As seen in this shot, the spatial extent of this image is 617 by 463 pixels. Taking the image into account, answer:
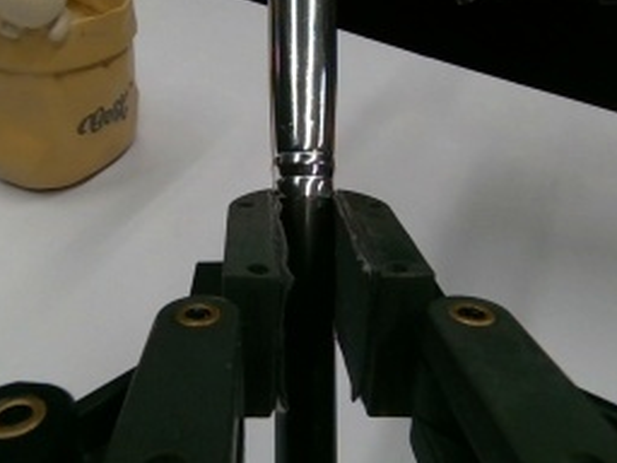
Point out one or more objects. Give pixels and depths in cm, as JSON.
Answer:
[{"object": "pot", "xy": [44, 75], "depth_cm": 20.2}, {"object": "brush", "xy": [300, 80], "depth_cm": 9.1}]

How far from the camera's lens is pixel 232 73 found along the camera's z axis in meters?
0.356

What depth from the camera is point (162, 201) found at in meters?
0.249

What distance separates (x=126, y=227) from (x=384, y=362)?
18.0 centimetres

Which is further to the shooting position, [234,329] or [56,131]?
[56,131]

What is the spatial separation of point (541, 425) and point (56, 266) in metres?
0.199

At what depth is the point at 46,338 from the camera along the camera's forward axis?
184 mm

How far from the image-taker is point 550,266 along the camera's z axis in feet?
0.864

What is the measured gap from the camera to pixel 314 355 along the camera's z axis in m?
0.091

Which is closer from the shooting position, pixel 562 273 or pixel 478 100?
pixel 562 273

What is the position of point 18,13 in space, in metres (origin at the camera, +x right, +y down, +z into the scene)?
(-0.103, -0.078, 0.179)

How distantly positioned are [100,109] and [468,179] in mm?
203

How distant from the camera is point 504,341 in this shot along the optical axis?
0.224 feet

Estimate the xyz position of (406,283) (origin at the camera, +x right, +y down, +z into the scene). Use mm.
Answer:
(14, 7, 75)

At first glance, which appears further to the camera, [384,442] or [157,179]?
[157,179]

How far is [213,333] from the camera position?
66 millimetres

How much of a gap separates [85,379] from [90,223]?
0.081 m

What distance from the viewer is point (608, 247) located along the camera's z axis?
0.929 ft
